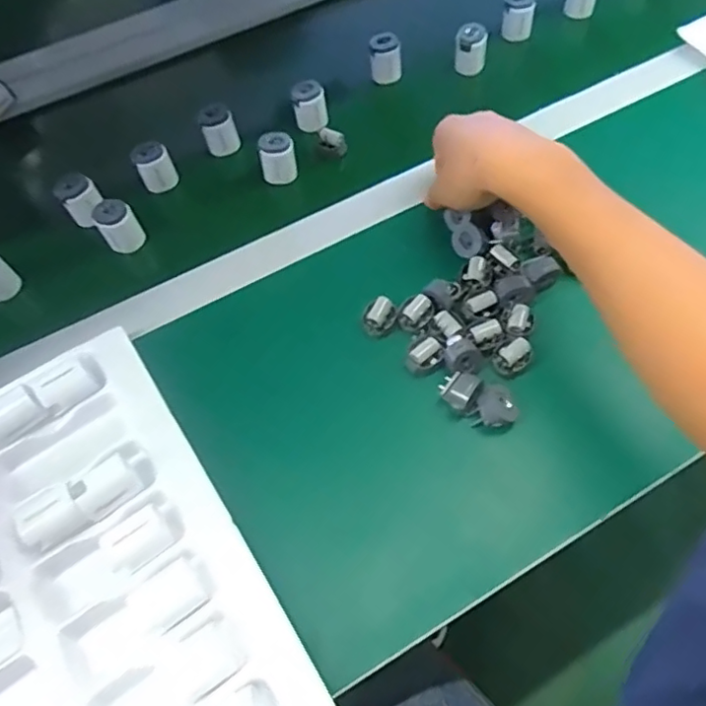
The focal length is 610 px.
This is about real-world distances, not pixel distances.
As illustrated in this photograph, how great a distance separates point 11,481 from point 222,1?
600 mm

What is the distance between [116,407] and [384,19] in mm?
673

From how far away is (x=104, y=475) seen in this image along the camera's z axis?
16.23 inches

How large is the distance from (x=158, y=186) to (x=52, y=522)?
31.7cm

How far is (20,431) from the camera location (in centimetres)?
44.1

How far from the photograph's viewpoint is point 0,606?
0.396 meters

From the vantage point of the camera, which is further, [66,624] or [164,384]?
[164,384]

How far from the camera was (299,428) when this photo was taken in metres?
0.580

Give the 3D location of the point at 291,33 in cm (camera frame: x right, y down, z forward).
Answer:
(-8.0, -42.0, 78.6)

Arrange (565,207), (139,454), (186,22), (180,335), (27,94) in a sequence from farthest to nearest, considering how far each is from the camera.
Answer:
(186,22) → (27,94) → (180,335) → (139,454) → (565,207)

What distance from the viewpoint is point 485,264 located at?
18.98 inches

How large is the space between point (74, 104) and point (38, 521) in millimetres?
492

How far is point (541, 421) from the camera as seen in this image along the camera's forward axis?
0.563 meters

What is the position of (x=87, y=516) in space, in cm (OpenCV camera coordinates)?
(-17.2, 10.5, 40.9)

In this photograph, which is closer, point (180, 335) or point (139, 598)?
point (139, 598)

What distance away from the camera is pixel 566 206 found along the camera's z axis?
0.375 meters

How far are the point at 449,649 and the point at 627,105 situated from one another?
1.742 ft

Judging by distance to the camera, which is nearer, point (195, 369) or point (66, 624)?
point (66, 624)

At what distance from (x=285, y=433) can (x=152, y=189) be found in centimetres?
26.3

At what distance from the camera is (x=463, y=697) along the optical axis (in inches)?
19.75

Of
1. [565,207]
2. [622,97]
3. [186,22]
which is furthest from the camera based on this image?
[186,22]

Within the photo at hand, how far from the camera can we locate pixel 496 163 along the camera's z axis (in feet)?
1.300

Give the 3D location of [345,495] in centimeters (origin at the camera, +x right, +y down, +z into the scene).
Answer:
(-0.6, 13.8, 59.8)
